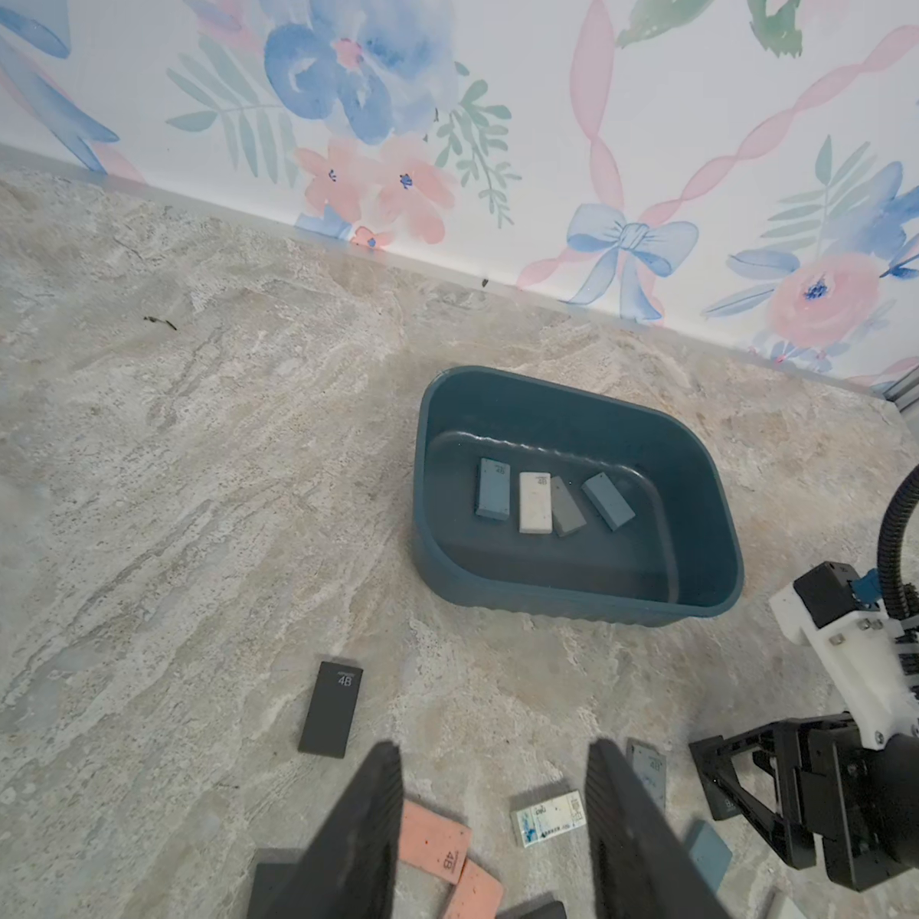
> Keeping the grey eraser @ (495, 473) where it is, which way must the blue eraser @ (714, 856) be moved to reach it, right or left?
left
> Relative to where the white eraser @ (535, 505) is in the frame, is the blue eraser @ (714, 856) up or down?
down
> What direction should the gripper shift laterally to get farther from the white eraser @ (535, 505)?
left
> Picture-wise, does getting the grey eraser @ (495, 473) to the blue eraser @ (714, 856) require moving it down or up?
down
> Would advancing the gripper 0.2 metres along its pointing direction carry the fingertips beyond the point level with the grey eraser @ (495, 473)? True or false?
false
